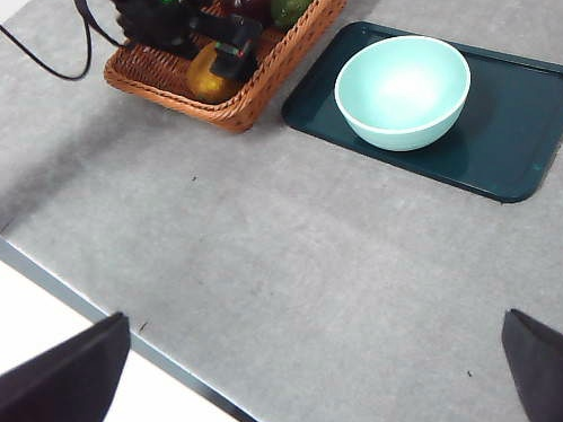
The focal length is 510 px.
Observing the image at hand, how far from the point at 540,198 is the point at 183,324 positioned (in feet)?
1.058

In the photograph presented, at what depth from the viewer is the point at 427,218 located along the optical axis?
436 mm

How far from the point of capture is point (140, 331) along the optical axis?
0.455 meters

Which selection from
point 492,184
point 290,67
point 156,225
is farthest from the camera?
point 290,67

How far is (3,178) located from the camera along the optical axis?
0.606 m

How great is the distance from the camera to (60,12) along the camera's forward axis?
2.521 feet

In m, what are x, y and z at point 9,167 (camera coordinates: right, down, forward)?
(-0.314, -0.051, 0.615)

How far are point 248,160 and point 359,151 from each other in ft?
0.376

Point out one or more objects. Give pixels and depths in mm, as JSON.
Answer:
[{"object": "worktop", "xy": [318, 274], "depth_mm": 435}, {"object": "tabletop", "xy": [341, 263], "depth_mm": 435}]

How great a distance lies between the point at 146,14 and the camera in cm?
46.3

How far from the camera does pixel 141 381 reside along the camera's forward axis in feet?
1.411

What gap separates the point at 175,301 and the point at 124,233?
0.102 m

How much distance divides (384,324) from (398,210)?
0.105 m

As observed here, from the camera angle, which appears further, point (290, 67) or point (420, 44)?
point (290, 67)

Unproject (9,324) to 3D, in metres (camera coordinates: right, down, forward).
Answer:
(-0.252, 0.105, 0.495)

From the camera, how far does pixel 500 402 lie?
1.140ft

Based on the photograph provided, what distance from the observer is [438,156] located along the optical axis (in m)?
0.463

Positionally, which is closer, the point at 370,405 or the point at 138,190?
the point at 370,405
